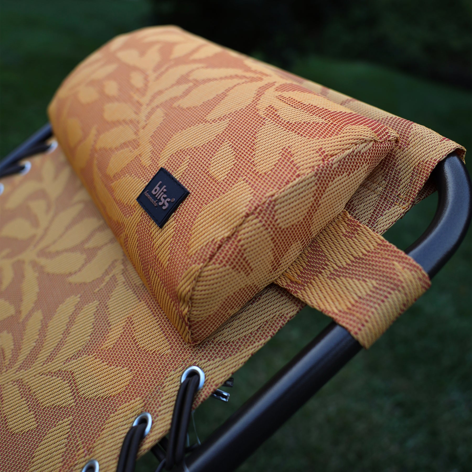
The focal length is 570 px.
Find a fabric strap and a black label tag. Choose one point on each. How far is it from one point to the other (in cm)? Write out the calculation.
Fabric strap: pixel (356, 278), depth ~ 45.1 cm
Black label tag: pixel (162, 196), depth ~ 47.3 cm
Difference across the image ~ 17.1 cm
Depth difference = 47.3 - 45.1 = 2.2 cm
Straight-line distance = sqrt(difference across the image**2 + depth difference**2) = sqrt(17.1**2 + 2.2**2) = 17.2 cm
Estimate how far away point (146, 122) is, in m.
0.540
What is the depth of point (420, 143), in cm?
48.2
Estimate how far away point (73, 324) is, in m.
0.536
